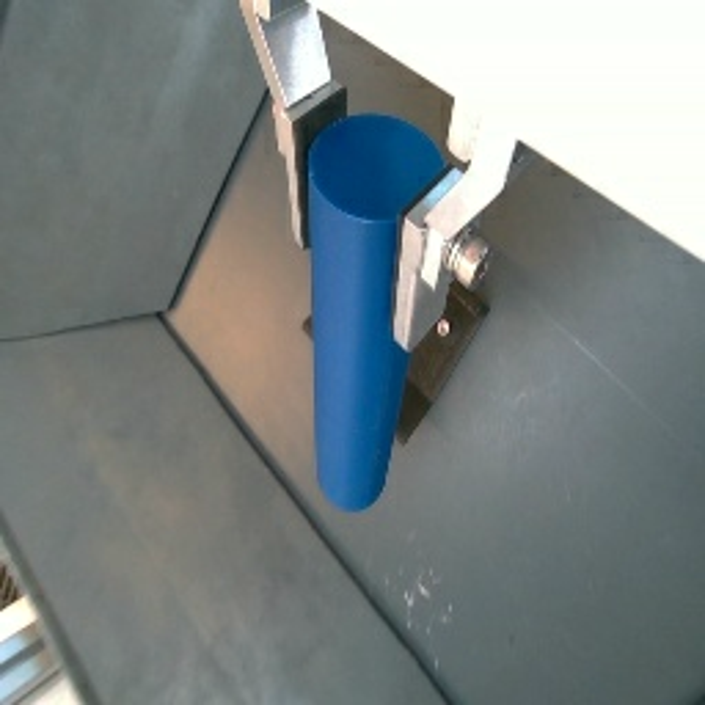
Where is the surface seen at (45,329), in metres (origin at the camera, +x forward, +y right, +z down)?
(0.465, -0.327, -0.019)

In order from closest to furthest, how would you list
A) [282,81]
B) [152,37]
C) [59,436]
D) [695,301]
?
[282,81] → [695,301] → [152,37] → [59,436]

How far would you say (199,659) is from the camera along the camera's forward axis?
1.197 feet

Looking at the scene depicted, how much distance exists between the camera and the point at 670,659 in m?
0.316

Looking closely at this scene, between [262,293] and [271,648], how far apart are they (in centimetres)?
25.0

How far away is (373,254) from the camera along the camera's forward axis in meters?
0.120

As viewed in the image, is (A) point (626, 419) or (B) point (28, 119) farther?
(B) point (28, 119)

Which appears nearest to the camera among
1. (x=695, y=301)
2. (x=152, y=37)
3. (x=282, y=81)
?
(x=282, y=81)

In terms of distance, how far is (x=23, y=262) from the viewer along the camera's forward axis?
1.431ft

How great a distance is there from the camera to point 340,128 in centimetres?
13.3

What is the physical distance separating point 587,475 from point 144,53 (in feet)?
1.536

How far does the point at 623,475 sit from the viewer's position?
323mm

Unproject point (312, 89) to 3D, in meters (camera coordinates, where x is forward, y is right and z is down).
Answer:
(0.129, -0.010, -0.060)

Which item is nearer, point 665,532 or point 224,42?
point 665,532

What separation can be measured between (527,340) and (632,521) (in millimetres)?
127

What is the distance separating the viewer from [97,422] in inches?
17.10

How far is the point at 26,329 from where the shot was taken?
0.460 metres

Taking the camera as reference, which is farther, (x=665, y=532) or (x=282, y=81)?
(x=665, y=532)

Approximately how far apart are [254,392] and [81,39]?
0.939ft

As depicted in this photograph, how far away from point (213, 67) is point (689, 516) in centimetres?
48.4

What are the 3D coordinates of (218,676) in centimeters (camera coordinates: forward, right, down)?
(36.2, -10.7, 20.6)

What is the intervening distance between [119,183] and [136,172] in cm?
1.9

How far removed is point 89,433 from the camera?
42.9 cm
